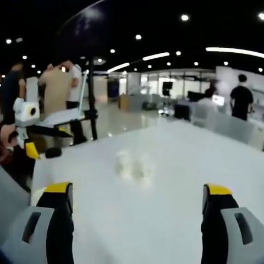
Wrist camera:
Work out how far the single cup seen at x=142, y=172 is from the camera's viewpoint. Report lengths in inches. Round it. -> 13 inches
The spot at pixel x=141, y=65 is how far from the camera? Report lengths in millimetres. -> 5105 millimetres
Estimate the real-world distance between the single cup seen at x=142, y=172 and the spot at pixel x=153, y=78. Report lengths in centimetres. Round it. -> 564 centimetres
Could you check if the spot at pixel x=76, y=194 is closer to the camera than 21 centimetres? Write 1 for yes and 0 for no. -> 0
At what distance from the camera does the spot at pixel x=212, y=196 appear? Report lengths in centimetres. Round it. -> 7 centimetres
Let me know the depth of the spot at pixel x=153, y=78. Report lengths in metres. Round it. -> 5.16 metres
